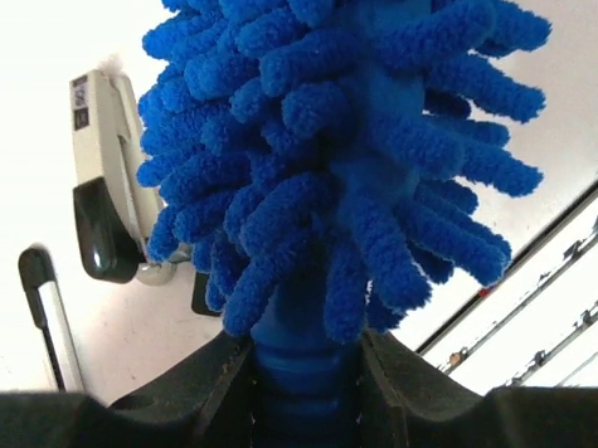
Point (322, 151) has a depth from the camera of 9.4 centimeters.
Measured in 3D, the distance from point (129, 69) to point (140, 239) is 13.1 centimeters.
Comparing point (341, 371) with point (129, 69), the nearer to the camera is point (341, 371).
